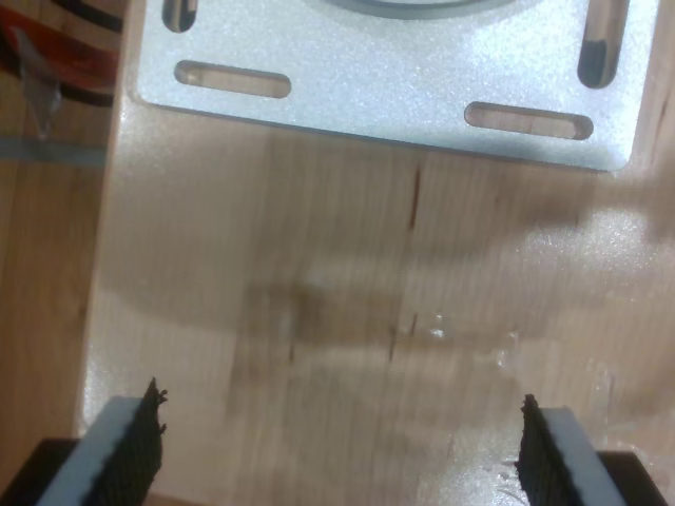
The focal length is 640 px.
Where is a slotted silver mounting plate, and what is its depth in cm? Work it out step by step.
Location: (371, 76)
Edges: (137, 85), (643, 85)
Span in the image = 643 - 137 = 506 px
Actual span: about 12.8 cm
Depth = focal length * actual span / span in the image = 640 * 12.8 / 506 = 16.2 cm
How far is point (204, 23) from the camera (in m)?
0.166
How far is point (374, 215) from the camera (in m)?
0.171
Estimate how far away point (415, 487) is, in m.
0.177
